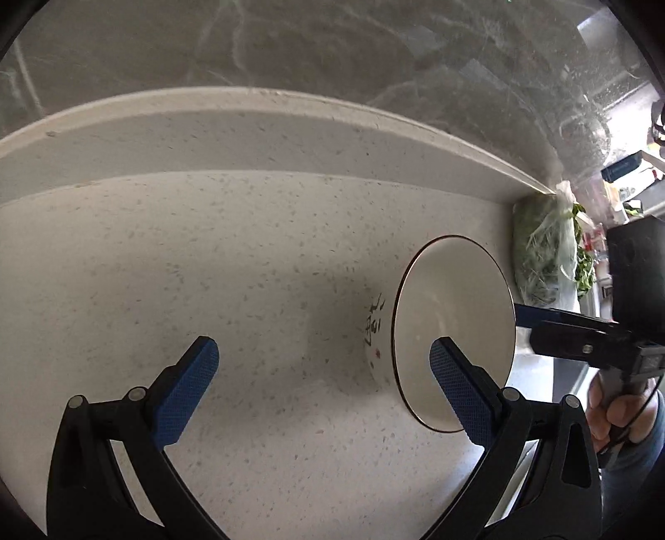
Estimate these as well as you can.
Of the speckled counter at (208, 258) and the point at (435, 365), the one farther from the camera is the speckled counter at (208, 258).
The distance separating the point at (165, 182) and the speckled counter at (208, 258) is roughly 64 mm.
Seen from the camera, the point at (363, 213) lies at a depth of 197 mm.
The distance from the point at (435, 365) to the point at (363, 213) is 131 mm.
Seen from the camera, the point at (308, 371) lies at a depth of 155 mm.
